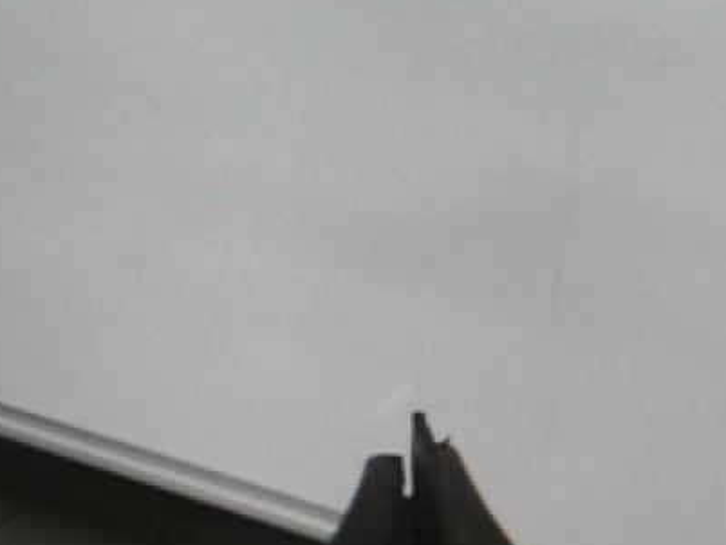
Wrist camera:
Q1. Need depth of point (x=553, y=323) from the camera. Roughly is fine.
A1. Maybe 40 cm.

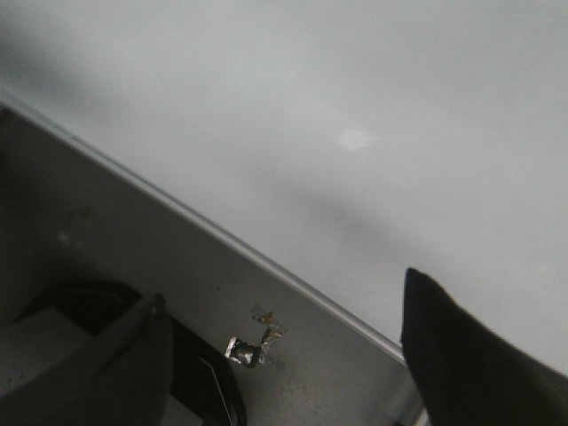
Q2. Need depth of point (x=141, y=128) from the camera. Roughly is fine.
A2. Maybe 39 cm.

